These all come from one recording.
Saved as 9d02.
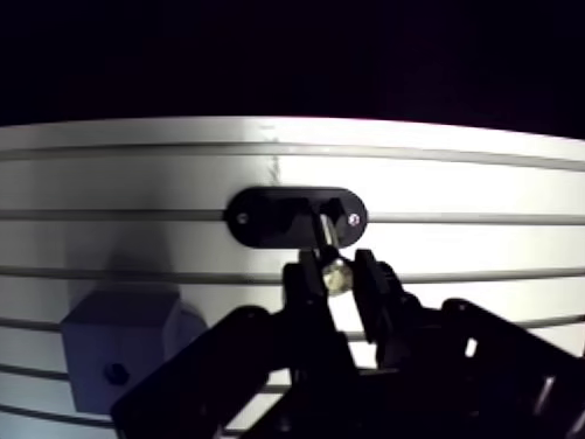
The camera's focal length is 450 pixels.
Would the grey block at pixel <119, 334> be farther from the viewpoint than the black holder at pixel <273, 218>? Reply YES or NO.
NO.
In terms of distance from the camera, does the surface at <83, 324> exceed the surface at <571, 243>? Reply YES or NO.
NO.
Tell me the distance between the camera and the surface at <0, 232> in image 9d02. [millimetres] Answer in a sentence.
Along the camera's viewing axis, the surface at <0, 232> in image 9d02 is 320 millimetres out.
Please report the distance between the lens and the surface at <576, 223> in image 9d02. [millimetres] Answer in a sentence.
Along the camera's viewing axis, the surface at <576, 223> in image 9d02 is 363 millimetres out.
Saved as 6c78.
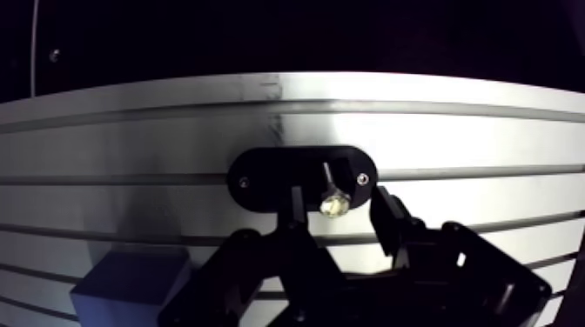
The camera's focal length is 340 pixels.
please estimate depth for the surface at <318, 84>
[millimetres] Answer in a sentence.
From the viewpoint of this photo, the surface at <318, 84> is 223 millimetres away.
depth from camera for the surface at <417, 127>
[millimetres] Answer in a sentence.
The z-distance from the camera to the surface at <417, 127> is 227 millimetres.
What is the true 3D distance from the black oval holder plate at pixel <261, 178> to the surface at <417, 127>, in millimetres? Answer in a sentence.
The black oval holder plate at pixel <261, 178> and the surface at <417, 127> sit about 118 millimetres from each other.
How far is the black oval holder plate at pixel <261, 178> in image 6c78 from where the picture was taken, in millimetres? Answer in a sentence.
The estimated depth of the black oval holder plate at pixel <261, 178> in image 6c78 from the camera is 229 millimetres.
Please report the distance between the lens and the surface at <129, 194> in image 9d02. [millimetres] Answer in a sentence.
The distance from the camera to the surface at <129, 194> in image 9d02 is 324 millimetres.
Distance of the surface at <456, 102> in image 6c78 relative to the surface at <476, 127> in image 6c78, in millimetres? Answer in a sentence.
The distance separating the surface at <476, 127> in image 6c78 and the surface at <456, 102> in image 6c78 is roughly 27 millimetres.
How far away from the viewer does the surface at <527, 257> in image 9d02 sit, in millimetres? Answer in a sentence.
Looking through the camera, the surface at <527, 257> in image 9d02 is about 359 millimetres away.
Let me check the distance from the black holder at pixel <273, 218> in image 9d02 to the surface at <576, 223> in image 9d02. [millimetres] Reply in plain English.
Straight-line distance, the black holder at pixel <273, 218> in image 9d02 to the surface at <576, 223> in image 9d02: 286 millimetres.
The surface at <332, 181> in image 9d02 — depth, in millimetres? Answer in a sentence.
The camera sees the surface at <332, 181> in image 9d02 at a depth of 334 millimetres.
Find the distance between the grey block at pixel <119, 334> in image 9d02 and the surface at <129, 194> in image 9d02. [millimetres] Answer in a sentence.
The distance of the grey block at pixel <119, 334> in image 9d02 from the surface at <129, 194> in image 9d02 is about 109 millimetres.
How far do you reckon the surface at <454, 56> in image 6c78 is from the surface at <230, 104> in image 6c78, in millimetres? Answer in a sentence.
Between the surface at <454, 56> in image 6c78 and the surface at <230, 104> in image 6c78, the distance is 169 millimetres.
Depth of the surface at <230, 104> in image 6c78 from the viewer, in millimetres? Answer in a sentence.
Seen from the camera, the surface at <230, 104> in image 6c78 lies at a depth of 231 millimetres.
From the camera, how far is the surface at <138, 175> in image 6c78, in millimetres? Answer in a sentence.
The surface at <138, 175> in image 6c78 has a depth from the camera of 245 millimetres.
